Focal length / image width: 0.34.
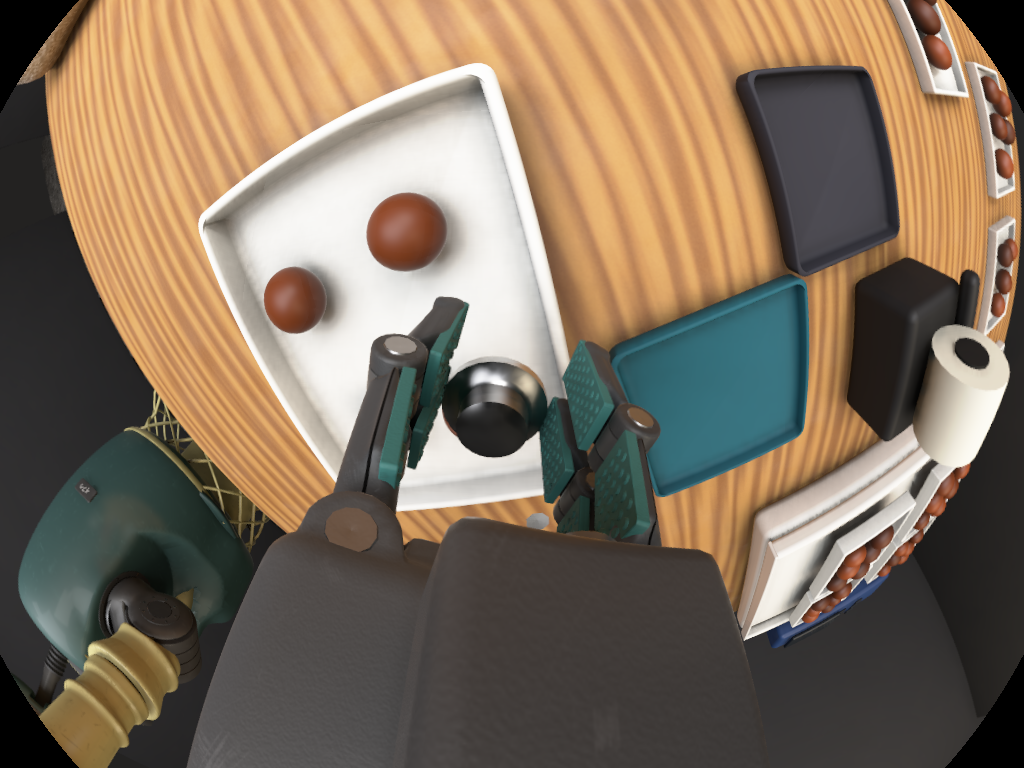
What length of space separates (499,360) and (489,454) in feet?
0.13

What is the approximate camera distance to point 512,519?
1.089 ft

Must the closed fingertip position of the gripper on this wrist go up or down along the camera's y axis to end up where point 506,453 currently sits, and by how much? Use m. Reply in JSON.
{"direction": "down", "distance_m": 0.026}

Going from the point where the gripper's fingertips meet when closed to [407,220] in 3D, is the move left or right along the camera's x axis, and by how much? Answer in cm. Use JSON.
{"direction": "left", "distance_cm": 4.7}

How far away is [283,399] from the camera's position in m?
0.22

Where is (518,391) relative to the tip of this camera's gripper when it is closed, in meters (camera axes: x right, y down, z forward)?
(0.005, -0.001, 0.012)

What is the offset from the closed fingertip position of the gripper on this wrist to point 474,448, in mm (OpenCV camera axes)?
(-13, 24, 11)

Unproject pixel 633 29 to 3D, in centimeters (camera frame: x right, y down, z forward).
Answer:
(7.0, -20.3, 11.7)

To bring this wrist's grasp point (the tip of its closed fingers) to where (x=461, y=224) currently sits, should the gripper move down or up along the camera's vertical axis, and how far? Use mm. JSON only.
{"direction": "up", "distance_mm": 94}

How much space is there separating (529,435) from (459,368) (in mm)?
46

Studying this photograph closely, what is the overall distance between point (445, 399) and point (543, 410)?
0.04 m

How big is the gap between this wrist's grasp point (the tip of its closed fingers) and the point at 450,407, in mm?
33

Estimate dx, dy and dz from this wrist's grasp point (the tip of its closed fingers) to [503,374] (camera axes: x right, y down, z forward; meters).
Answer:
(-0.001, -0.008, 0.010)

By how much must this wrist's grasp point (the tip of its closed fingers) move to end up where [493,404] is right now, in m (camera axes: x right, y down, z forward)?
(-0.004, 0.004, -0.001)

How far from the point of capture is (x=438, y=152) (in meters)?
0.16

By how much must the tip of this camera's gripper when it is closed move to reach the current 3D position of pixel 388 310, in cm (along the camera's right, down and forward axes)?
(-7.6, -5.1, 7.5)

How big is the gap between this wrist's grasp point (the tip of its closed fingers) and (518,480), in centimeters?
15.3

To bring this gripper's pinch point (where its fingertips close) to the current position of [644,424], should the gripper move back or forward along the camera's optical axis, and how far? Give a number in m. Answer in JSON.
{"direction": "back", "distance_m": 0.039}

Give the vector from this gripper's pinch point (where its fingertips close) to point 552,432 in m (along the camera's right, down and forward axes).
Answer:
(0.020, 0.016, 0.008)

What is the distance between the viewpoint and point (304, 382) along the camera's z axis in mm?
241
